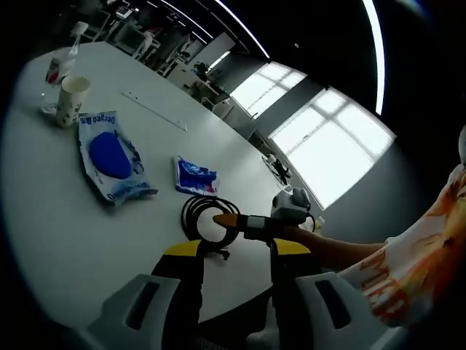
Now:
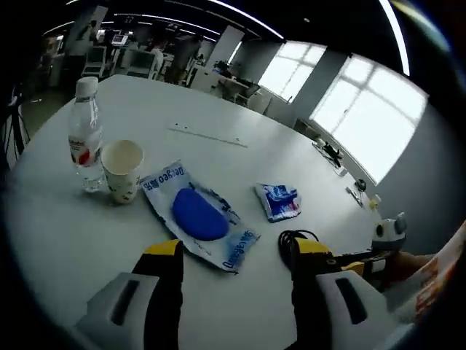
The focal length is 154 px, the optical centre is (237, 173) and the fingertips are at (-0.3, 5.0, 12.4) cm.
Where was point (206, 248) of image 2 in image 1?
[101, 178]
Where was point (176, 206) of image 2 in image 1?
[95, 141]
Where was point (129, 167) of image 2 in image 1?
[76, 90]
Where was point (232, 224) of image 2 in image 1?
[135, 172]
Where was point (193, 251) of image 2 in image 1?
[88, 174]
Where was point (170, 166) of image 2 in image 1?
[106, 113]
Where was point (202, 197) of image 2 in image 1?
[120, 144]
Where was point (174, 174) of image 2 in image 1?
[106, 119]
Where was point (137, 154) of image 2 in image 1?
[85, 85]
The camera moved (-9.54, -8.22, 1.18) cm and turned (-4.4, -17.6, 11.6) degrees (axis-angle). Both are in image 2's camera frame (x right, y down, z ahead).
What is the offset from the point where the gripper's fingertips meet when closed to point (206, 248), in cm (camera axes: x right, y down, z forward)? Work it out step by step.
Same point in image 1: (101, 178)
Lens distortion: large, but it mostly cancels out here
With the camera's turn undone = (101, 178) rotated by (4.4, 17.6, -11.6) degrees = (171, 184)
Shift in y = 184 - 248 = -64 px
Pixels from centre = 184 - 173 = 11 px
Depth = (focal length * move down - pixels from centre * move ahead) / shift = (154 * (-8.22) - 11 * 1.18) / (-64) = (-1265.88 - 12.98) / (-64) = -1278.86 / (-64) = 20.0 cm
Right of the camera: about -4.5 cm
Down from the camera: about 10.7 cm
Offset = (right, down, depth) - fingertips = (-4.5, 10.7, 20.0) - (-0.3, 5.0, 12.4) = (-4.2, 5.7, 7.6) cm
Between the fingers? no
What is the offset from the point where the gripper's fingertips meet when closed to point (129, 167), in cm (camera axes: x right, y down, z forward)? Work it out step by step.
Same point in image 1: (76, 90)
Lens distortion: too large to triangulate
Estimated depth: about 20.6 cm
Right of the camera: about -17.6 cm
Down from the camera: about -1.0 cm
Offset = (right, down, depth) - fingertips = (-17.6, -1.0, 20.6) - (-0.3, 5.0, 12.4) = (-17.3, -6.0, 8.2) cm
Between the fingers? no
